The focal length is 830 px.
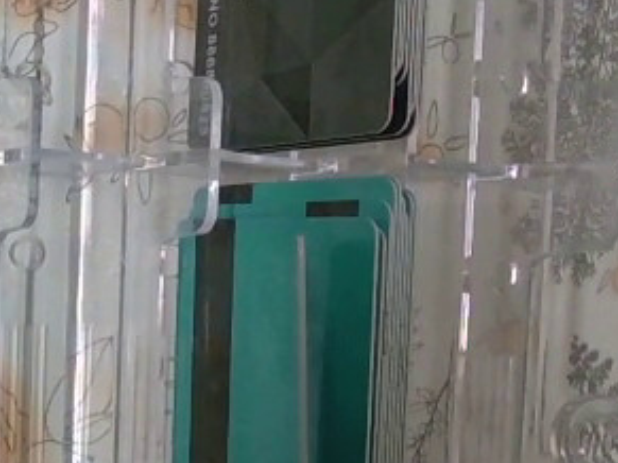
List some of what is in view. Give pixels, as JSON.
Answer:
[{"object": "clear tray", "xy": [13, 323]}]

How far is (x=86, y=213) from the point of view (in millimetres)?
182

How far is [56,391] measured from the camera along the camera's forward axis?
0.178 meters

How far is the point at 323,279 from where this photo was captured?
13.3 centimetres

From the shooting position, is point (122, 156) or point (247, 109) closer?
point (247, 109)

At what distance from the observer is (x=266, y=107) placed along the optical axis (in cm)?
15.3

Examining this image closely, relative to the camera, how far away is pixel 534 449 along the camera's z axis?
0.257m

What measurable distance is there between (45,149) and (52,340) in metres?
0.041

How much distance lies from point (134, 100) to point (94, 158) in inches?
0.64

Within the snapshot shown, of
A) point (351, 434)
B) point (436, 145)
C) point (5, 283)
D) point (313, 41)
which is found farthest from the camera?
point (436, 145)

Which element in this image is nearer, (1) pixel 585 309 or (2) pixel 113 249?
(2) pixel 113 249

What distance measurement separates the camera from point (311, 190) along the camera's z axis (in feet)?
0.454

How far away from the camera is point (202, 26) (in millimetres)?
169

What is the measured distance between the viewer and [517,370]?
0.829 feet

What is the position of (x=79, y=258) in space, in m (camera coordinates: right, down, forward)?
(-0.050, 0.006, 0.181)

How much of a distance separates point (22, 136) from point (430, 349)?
0.124m

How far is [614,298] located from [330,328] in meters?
0.176

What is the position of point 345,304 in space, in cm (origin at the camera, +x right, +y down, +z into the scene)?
(0.6, 1.2, 12.9)
